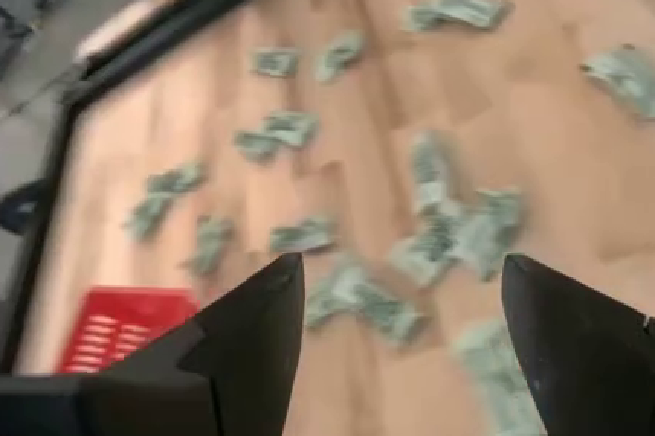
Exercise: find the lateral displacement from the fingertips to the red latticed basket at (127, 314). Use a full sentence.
Seen from the wrist camera, the red latticed basket at (127, 314) is offset from the fingertips by 18.2 centimeters left.
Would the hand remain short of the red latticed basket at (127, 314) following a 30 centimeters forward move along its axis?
No
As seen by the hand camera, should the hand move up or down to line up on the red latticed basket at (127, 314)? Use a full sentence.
In the wrist camera image, pointing straight at the red latticed basket at (127, 314) requires the gripper to move down.
